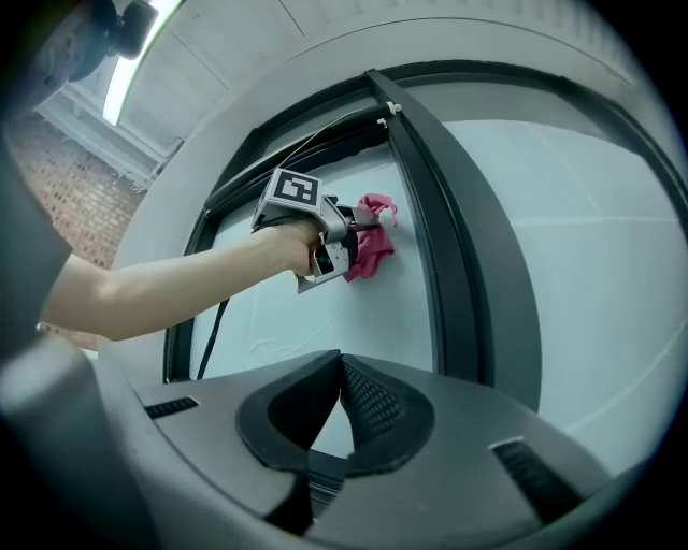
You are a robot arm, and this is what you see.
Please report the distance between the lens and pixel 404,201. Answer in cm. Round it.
about 32 centimetres
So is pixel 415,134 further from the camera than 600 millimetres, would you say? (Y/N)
N
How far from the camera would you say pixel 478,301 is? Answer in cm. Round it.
about 14 centimetres
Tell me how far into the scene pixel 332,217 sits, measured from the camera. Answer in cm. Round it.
about 20 centimetres
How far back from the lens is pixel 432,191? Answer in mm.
about 207 millimetres
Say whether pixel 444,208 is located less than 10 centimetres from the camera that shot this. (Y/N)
N
